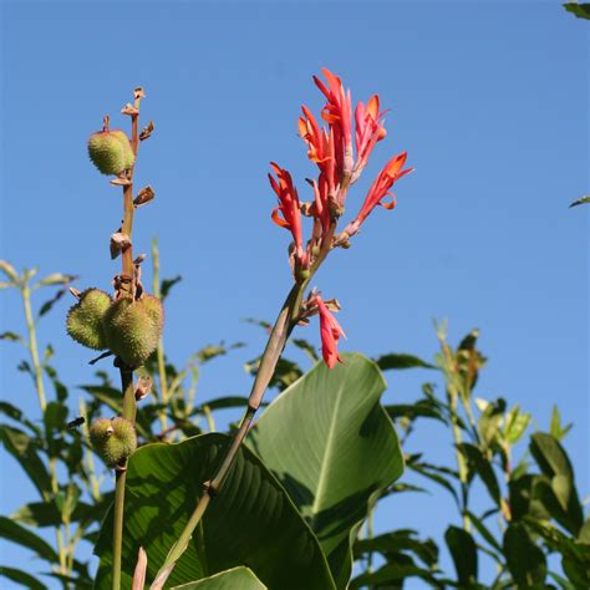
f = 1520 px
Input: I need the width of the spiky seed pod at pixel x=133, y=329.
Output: 0.023 m
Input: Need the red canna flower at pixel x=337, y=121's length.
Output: 0.047 m
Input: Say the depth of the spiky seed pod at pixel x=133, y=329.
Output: 0.600 m
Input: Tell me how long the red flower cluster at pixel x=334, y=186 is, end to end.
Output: 0.121 m
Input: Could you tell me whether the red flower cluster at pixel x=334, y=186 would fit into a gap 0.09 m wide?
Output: yes
